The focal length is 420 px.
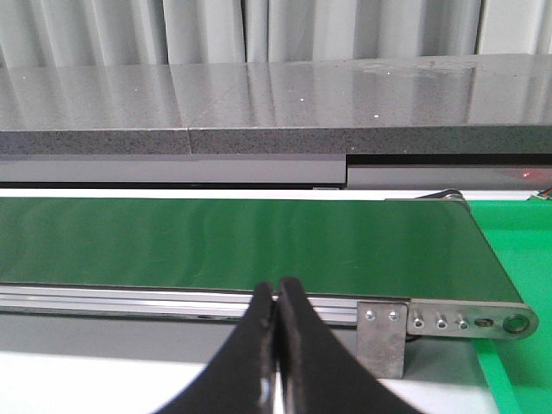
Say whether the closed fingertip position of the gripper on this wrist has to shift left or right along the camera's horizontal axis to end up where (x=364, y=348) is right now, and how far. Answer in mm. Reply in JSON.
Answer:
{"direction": "right", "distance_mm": 63}

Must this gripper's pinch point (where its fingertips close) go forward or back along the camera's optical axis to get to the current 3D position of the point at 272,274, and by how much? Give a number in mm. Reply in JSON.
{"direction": "forward", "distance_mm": 207}

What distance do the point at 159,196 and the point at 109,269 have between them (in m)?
0.299

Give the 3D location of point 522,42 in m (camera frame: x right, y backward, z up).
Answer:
(0.616, -1.059, 0.382)

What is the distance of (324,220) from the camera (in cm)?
39.4

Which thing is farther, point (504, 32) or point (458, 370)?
point (504, 32)

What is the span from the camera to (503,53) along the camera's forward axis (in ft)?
3.492

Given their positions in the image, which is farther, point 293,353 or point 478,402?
point 478,402

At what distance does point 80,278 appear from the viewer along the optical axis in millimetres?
331

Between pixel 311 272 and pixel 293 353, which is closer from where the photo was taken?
pixel 293 353

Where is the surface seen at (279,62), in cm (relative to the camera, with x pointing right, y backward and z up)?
(1.6, -115.4, 36.4)

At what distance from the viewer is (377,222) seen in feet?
1.266

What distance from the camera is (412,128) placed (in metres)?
0.554

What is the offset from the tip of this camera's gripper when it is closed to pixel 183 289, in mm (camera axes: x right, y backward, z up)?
(-69, -196, -36)

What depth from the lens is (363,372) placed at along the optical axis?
72mm

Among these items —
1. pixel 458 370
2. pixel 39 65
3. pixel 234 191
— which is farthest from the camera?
pixel 39 65

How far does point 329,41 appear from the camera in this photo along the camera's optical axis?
1.159m

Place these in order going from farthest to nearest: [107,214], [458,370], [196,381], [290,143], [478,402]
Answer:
[290,143] → [107,214] → [458,370] → [478,402] → [196,381]

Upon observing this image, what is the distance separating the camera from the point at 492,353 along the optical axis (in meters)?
0.294

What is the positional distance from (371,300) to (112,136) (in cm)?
46.6

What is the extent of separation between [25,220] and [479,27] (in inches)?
43.46

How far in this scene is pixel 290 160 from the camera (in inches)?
24.05

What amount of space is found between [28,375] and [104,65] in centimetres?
107.7

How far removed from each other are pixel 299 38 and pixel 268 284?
1162mm

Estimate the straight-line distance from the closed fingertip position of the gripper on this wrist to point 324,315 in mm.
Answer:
197

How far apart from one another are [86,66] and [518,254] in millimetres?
1170

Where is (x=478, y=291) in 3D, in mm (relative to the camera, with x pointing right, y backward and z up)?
(140, -293, -64)
